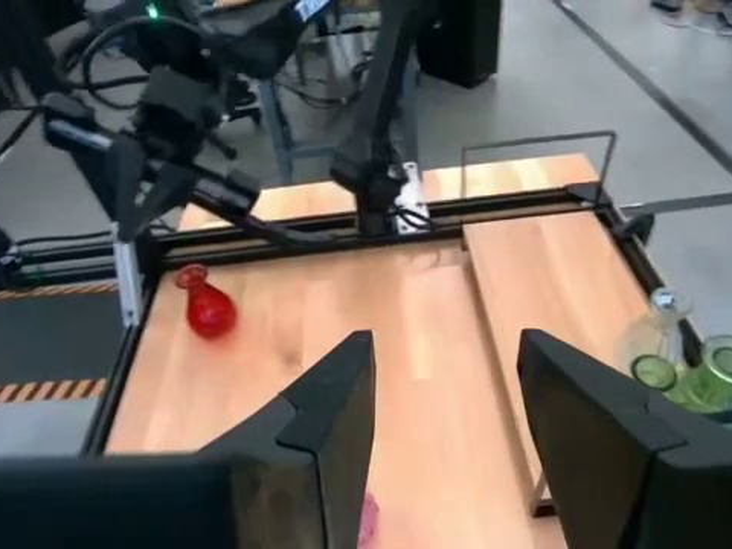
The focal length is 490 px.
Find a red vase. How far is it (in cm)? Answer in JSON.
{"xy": [212, 311], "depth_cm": 66.4}
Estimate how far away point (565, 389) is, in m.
0.080
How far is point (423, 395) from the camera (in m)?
0.604
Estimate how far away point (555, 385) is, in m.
0.084
